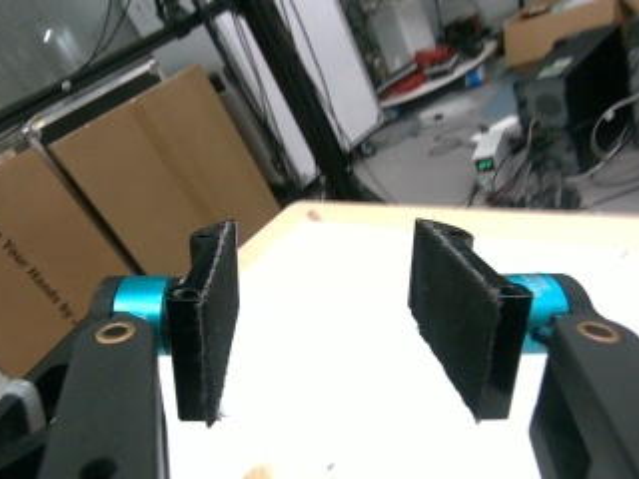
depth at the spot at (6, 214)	156 cm.
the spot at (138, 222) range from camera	186 cm.
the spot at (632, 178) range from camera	142 cm.
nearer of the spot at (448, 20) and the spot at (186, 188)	The spot at (186, 188).
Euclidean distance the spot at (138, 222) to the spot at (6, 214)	50 cm.
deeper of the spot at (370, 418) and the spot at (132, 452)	The spot at (370, 418).
